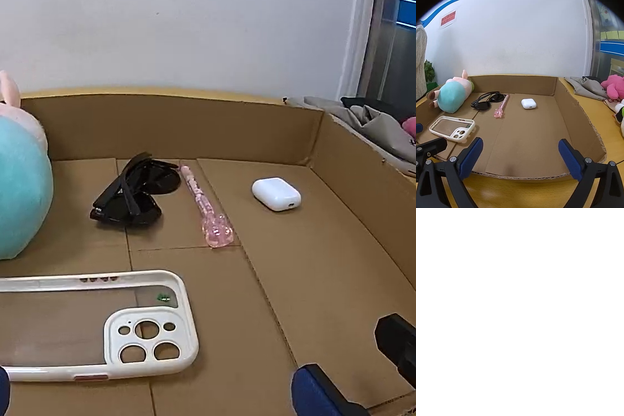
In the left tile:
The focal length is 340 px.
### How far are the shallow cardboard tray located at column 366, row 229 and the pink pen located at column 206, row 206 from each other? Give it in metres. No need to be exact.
0.19 m

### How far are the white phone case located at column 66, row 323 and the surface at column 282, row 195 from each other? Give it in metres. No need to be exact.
0.23 m

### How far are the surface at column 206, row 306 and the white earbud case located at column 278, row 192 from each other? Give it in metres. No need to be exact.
0.16 m

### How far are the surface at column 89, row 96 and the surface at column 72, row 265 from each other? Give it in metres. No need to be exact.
0.20 m

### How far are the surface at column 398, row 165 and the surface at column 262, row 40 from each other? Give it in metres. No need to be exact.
0.47 m

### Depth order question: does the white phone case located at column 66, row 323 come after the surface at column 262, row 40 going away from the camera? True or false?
false

